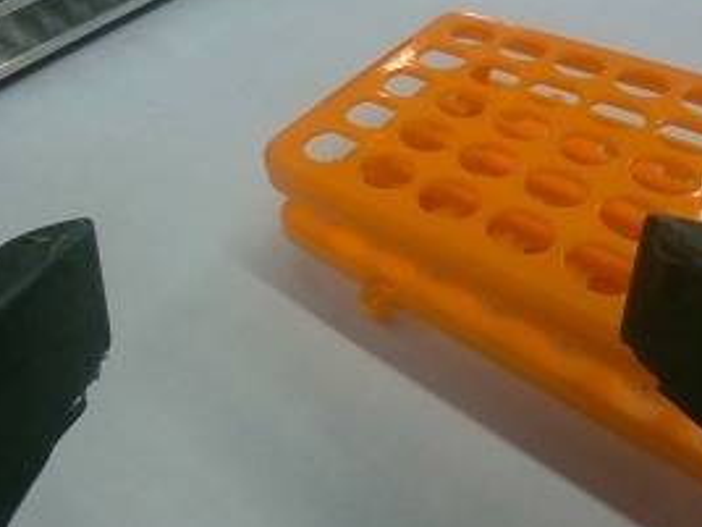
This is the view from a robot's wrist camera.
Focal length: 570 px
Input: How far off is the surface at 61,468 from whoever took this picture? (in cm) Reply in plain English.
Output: Close to 16.9 cm.
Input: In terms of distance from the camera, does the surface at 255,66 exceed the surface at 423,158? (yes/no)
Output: Yes.
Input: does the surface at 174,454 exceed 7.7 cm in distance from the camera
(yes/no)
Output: Yes.
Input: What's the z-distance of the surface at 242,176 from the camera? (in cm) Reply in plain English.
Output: About 25.3 cm from the camera.
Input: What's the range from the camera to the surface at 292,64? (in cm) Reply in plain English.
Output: The camera is 31.6 cm from the surface at 292,64.
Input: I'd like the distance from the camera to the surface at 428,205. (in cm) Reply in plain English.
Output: I'd say 17.1 cm.
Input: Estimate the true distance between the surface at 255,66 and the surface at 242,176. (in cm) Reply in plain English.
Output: That's roughly 9.4 cm.
